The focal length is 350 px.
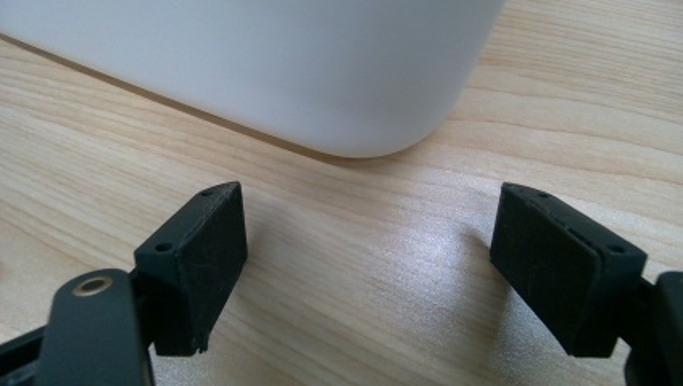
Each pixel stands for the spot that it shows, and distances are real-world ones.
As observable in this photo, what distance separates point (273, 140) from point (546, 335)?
0.10 metres

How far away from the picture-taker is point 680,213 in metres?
0.11

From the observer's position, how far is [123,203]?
110 millimetres

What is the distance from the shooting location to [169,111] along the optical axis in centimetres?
12.8

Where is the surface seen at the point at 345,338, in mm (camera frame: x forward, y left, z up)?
(93, -1, -39)

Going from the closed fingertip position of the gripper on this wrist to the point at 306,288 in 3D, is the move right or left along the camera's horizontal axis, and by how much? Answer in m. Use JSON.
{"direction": "left", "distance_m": 0.018}

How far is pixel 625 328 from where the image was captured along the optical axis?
61 millimetres

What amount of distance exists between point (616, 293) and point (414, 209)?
57 millimetres

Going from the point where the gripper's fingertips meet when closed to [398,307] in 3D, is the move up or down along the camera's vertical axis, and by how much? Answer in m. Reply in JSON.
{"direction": "down", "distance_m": 0.025}

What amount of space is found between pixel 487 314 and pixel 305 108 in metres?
0.07

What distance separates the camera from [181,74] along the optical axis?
0.338ft

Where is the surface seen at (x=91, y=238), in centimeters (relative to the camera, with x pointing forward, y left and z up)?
(10.5, 7.5, -1.4)

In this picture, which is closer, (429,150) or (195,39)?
(195,39)

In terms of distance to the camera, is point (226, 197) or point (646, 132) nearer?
point (226, 197)

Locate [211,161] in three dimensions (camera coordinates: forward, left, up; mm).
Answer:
(118, 43, 11)

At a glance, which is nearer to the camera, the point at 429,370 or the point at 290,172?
the point at 429,370

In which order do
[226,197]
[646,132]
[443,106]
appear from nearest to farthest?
[226,197] → [443,106] → [646,132]

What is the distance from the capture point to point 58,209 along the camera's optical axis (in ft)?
0.36

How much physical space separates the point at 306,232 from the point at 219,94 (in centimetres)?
4.8

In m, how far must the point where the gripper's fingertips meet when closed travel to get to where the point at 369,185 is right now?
0.009

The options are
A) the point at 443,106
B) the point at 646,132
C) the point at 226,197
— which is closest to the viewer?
the point at 226,197

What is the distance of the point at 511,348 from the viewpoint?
9.2cm

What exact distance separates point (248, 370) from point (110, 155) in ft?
0.28

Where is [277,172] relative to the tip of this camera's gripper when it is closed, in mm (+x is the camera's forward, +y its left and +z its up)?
(4, 30, 13)

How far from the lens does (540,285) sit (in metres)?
0.07

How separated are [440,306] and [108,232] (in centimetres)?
10.1

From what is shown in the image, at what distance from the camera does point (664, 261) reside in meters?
0.10
